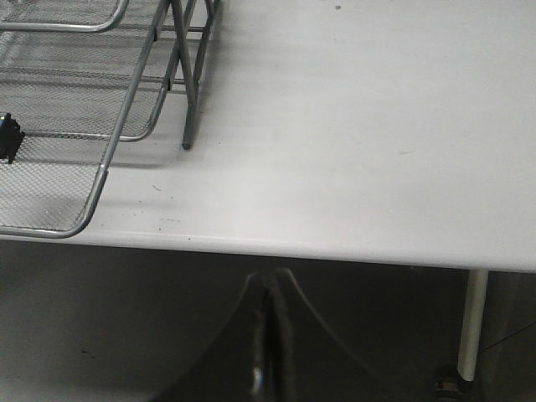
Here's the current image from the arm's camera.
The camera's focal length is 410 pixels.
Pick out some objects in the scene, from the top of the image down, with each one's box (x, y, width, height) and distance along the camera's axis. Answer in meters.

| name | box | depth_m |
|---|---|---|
| metal mesh rack | [0, 0, 218, 238] | 0.500 |
| black plastic part | [435, 365, 38, 37] | 0.921 |

